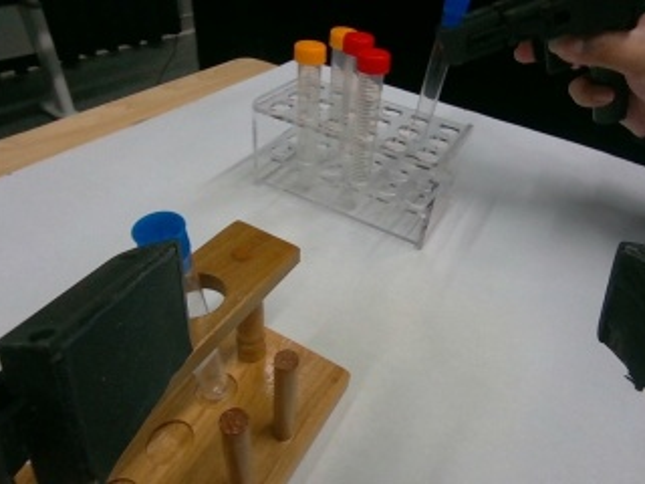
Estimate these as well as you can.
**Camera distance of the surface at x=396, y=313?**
About 27.8 cm

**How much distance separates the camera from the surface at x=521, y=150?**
About 46.2 cm

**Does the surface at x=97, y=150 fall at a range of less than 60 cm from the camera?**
Yes

